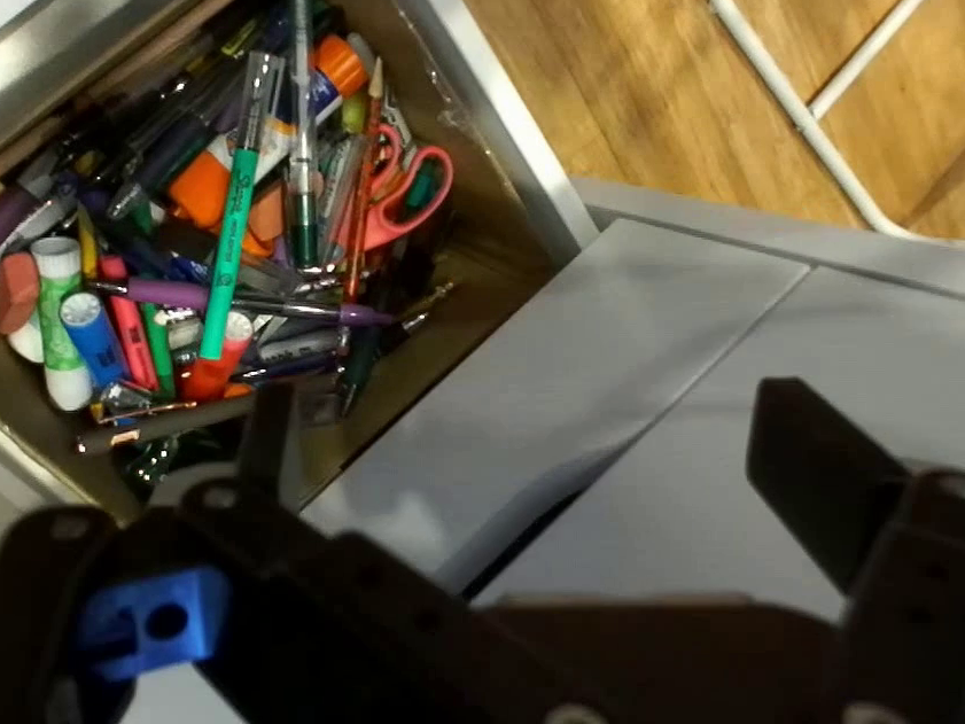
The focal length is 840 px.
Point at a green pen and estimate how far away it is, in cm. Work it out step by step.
Pixel: (232, 241)
Edges: (204, 358), (267, 52)
Apparent size = √((267 - 204)² + (358 - 52)²) = 312 px
Physical size ≈ 13.2 cm
Depth = focal length · physical size / apparent size = 840 · 13.2 / 312 = 35.5 cm
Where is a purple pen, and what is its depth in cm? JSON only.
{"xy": [168, 293], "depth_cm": 36.0}
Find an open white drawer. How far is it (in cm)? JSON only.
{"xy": [475, 71], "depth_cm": 34.9}
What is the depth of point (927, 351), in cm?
22.7
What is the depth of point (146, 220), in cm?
35.7
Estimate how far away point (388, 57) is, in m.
0.383
